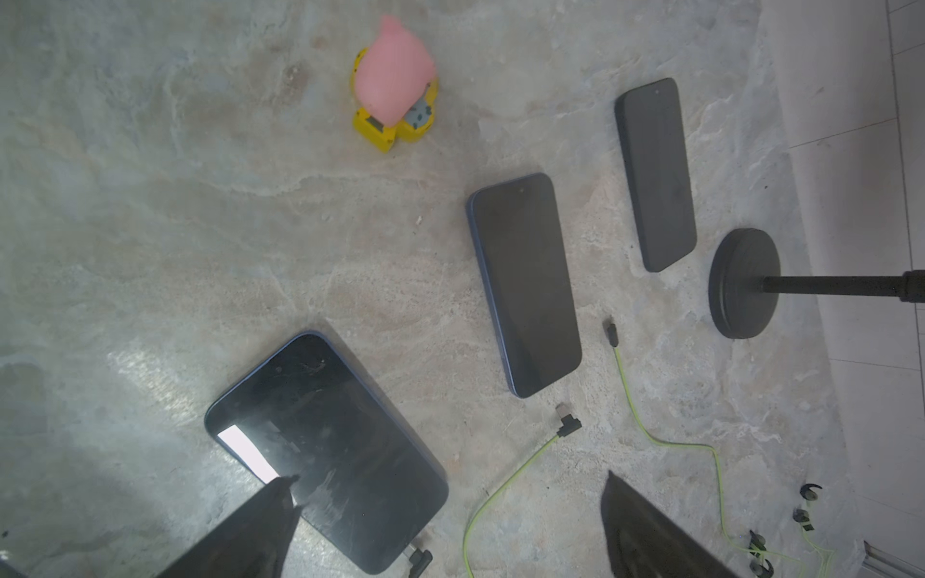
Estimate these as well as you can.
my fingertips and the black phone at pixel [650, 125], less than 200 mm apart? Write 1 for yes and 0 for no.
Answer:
0
